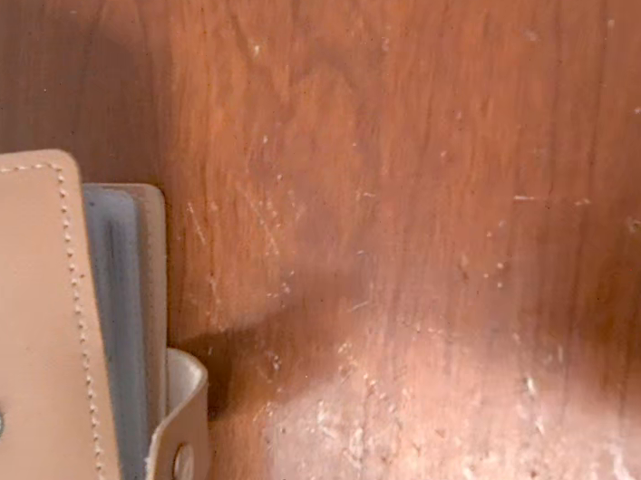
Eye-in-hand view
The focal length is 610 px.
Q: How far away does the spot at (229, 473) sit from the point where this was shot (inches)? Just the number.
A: 6.6
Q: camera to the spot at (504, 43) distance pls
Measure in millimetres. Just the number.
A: 115
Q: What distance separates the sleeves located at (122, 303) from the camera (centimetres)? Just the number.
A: 15.6
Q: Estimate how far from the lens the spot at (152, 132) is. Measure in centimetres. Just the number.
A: 16.4
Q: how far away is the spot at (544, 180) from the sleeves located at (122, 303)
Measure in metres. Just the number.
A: 0.101
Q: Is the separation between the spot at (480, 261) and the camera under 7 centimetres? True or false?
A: false
